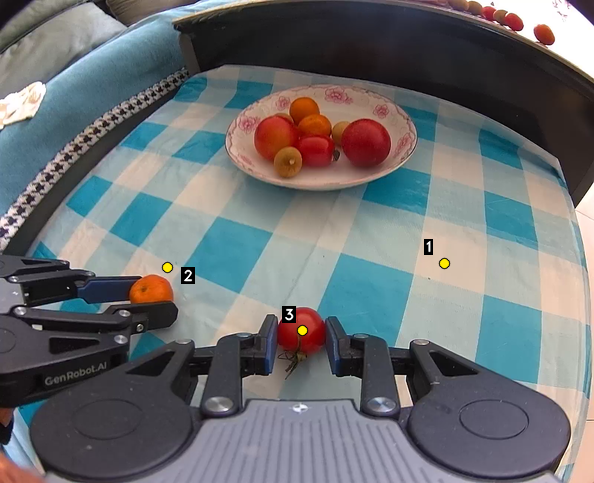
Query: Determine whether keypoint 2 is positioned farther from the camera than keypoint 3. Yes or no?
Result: yes
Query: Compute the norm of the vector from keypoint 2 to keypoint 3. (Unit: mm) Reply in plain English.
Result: The 3D distance between keypoint 2 and keypoint 3 comes to 139 millimeters.
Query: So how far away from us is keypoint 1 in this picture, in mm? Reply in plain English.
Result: The distance from the camera to keypoint 1 comes out to 188 millimeters.
